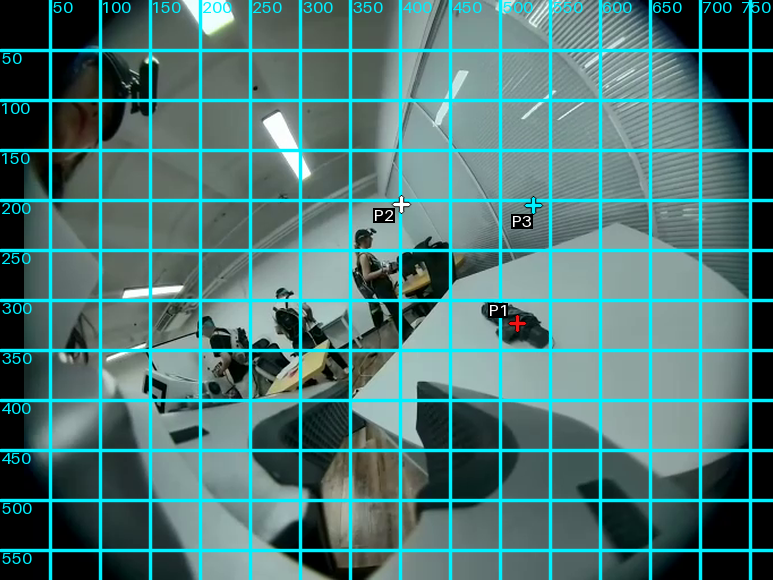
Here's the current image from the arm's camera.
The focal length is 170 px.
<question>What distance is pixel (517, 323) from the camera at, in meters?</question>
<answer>0.32</answer>
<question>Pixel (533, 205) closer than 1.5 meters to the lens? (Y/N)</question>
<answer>Y</answer>
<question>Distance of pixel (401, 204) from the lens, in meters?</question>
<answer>2.70</answer>
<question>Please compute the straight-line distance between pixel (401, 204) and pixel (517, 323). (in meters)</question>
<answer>2.85</answer>
